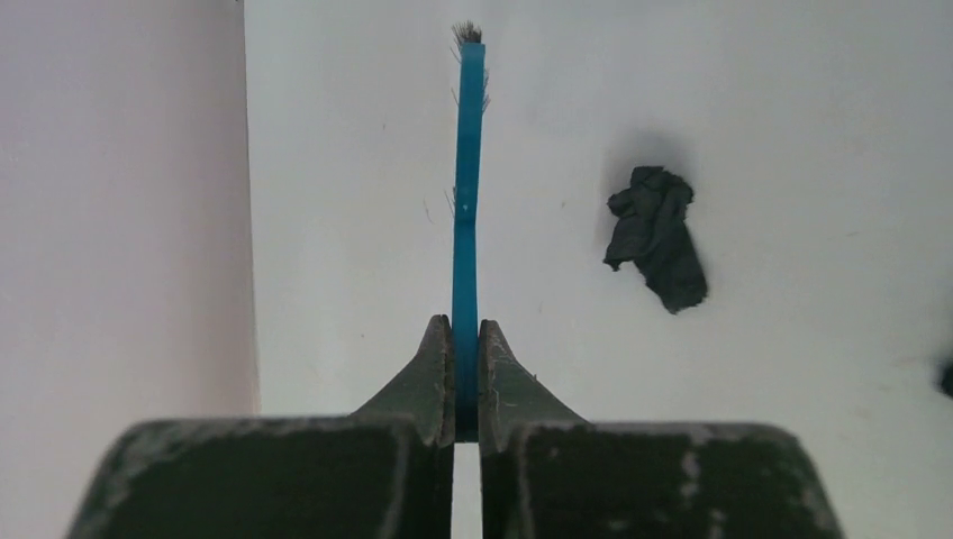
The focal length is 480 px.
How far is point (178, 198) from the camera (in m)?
0.462
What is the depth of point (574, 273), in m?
0.294
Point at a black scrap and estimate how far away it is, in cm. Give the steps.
Position in the image: (650, 241)
Opposite edges: (639, 166), (659, 296)
Size in pixels = sqrt((659 - 639)^2 + (296 - 166)^2) = 132 px
Real size ≈ 7.1 cm
Distance = focal length * real size / size in pixels = 480 * 7.1 / 132 = 25.8 cm
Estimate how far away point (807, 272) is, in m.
0.233
